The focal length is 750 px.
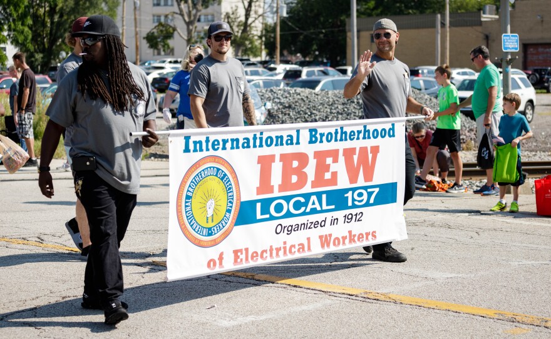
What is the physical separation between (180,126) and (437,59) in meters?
45.6

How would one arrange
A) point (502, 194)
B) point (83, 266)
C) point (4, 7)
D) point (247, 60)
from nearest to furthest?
point (83, 266) → point (502, 194) → point (4, 7) → point (247, 60)

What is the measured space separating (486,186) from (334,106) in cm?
943

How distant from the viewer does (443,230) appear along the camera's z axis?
26.9ft

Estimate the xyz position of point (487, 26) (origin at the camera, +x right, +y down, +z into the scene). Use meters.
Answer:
(16.63, -11.23, 58.88)

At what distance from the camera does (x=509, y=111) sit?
30.5 ft

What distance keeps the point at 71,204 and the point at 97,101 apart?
18.3 ft

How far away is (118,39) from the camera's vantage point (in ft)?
16.1

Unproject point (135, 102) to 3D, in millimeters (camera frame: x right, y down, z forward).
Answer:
(-932, -448, 4996)

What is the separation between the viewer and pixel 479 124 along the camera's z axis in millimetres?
10742

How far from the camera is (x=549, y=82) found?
46.3 meters

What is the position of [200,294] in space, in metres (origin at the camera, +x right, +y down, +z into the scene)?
(-0.56, 0.93, 5.55)

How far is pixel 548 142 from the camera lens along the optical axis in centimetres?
2094

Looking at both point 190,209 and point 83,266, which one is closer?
point 190,209

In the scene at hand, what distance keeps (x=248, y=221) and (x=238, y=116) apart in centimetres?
162

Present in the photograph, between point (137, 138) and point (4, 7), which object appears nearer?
point (137, 138)

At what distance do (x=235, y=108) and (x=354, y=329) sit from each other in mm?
2773

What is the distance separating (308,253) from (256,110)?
8.64 meters

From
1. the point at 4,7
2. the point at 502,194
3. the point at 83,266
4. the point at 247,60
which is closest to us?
the point at 83,266

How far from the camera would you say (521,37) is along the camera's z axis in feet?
183

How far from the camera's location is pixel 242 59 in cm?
6259

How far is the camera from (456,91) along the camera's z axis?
456 inches

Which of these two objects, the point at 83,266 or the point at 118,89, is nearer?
the point at 118,89
